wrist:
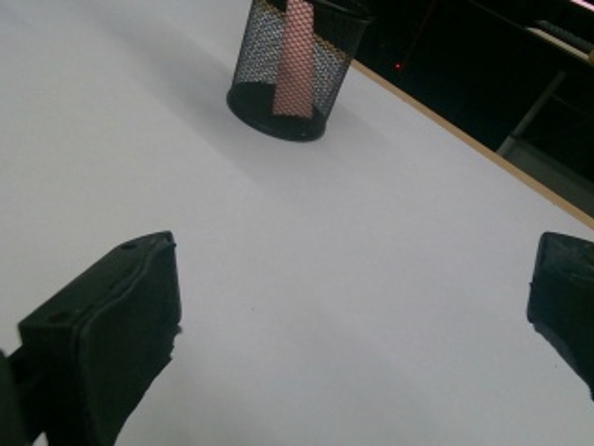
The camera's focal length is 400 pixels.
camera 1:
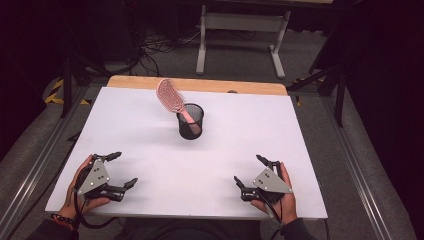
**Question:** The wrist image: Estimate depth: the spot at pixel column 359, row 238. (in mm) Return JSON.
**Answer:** {"estimate_mm": 246}

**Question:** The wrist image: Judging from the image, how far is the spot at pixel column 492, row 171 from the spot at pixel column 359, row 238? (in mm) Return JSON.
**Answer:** {"estimate_mm": 240}

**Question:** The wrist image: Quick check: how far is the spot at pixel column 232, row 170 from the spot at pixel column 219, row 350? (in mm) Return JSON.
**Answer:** {"estimate_mm": 126}

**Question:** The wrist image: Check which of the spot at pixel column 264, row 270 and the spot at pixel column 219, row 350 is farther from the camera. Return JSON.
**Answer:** {"estimate": "spot at pixel column 264, row 270"}

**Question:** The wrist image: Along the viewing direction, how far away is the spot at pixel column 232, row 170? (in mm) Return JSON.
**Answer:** {"estimate_mm": 256}

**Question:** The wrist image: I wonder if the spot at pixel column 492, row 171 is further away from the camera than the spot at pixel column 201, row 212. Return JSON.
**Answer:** {"estimate": true}

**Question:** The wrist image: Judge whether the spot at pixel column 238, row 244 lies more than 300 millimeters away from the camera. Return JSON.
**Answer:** {"estimate": false}

